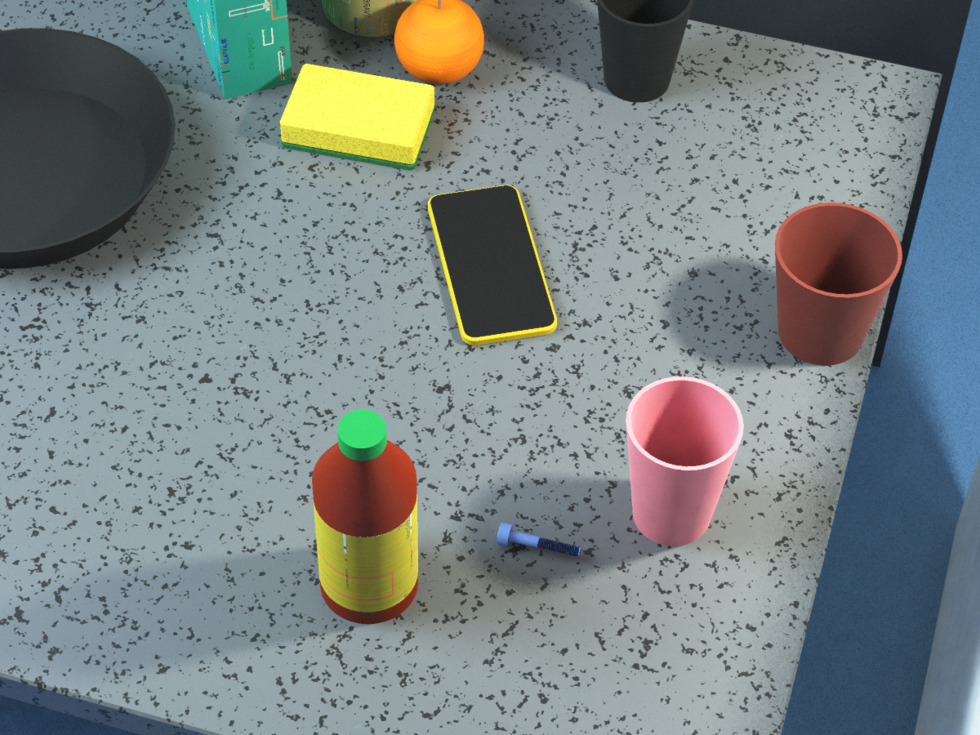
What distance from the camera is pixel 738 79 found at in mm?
1787

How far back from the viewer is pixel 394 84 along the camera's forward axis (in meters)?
1.735

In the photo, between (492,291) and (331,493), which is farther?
(492,291)

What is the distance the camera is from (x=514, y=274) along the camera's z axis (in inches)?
64.57

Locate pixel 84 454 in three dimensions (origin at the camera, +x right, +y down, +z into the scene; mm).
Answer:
(-285, 61, 1539)

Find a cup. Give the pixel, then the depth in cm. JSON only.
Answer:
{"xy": [680, 438], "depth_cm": 149.7}

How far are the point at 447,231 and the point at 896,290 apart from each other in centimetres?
77.7

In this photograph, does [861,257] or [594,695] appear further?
[861,257]

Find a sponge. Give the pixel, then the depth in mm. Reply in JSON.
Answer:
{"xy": [358, 117], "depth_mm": 1712}

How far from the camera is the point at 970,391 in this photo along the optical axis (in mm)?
2374

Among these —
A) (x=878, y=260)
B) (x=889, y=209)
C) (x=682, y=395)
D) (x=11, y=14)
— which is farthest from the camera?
(x=11, y=14)

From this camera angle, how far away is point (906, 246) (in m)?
2.239

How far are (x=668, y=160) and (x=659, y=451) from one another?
0.317 m

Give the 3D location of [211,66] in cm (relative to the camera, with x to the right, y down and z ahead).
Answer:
(-22.8, -24.6, 178.6)

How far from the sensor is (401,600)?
145.0 cm

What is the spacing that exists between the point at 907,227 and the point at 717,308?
2.114ft

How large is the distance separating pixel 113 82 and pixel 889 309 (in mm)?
940

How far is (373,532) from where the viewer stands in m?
1.373

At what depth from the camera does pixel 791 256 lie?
1593mm
